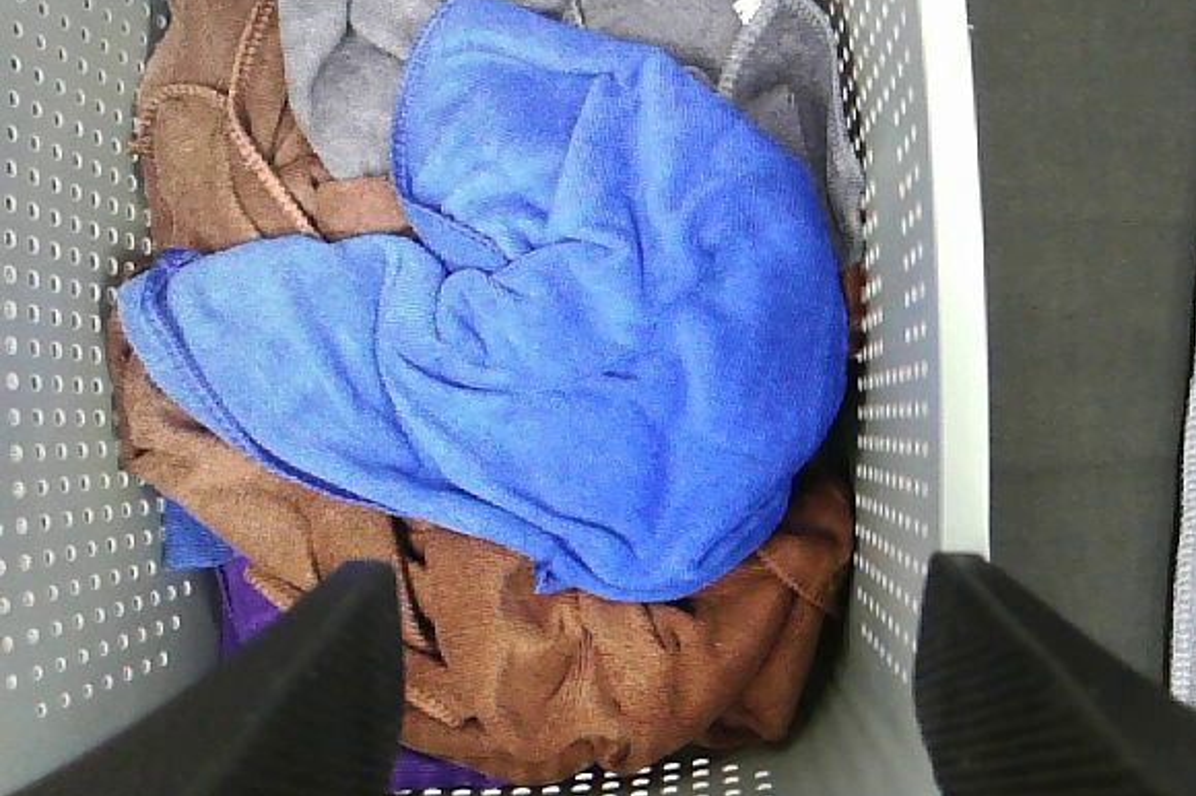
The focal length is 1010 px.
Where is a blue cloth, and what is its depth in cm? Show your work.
Position in the image: (588, 378)
Endpoints: (398, 513), (632, 44)
Size in the image = sqrt((632 - 398)**2 + (513 - 44)**2) = 524 px
True size ~ 17.2 cm
Distance = focal length * true size / size in the image = 1010 * 17.2 / 524 = 33.2 cm
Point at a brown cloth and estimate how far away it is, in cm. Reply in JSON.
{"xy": [533, 687], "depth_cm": 32.6}
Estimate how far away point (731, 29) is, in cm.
35.1
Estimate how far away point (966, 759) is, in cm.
10.6
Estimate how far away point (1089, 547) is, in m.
0.391
